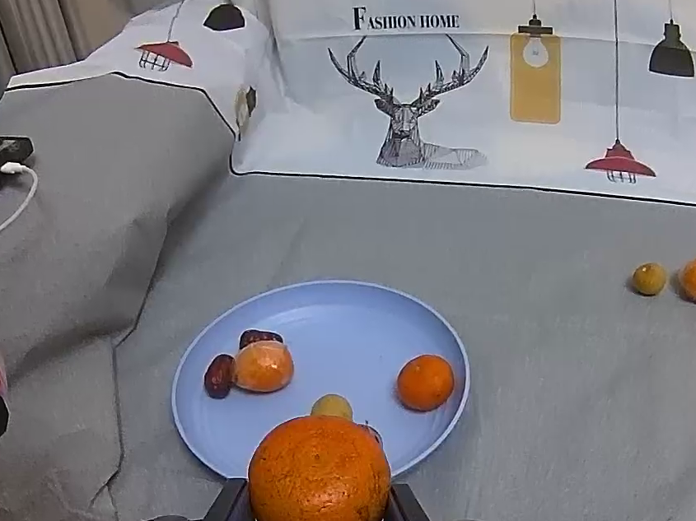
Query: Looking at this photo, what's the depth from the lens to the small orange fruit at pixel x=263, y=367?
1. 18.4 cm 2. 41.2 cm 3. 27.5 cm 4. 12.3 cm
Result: 2
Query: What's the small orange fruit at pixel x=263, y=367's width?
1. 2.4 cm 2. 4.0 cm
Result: 2
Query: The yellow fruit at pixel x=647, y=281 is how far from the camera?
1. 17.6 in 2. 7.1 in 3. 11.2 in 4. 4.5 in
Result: 1
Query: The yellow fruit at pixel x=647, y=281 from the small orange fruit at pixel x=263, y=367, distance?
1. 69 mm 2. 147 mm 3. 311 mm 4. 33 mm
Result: 3
